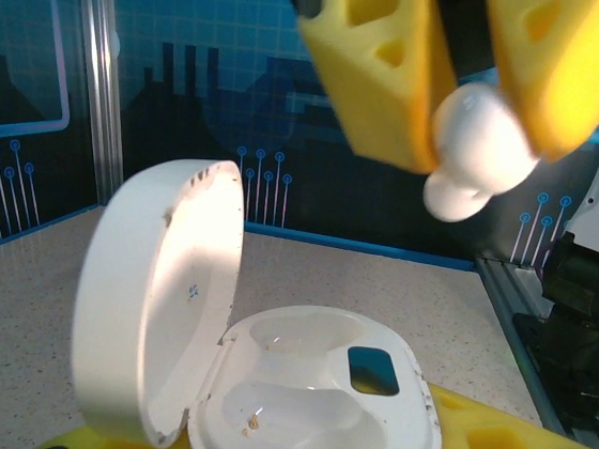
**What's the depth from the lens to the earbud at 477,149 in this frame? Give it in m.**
about 0.06 m

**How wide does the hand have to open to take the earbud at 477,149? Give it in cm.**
about 2 cm

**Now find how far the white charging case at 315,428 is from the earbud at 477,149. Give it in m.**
about 0.05 m

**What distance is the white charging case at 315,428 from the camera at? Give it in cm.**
about 7 cm

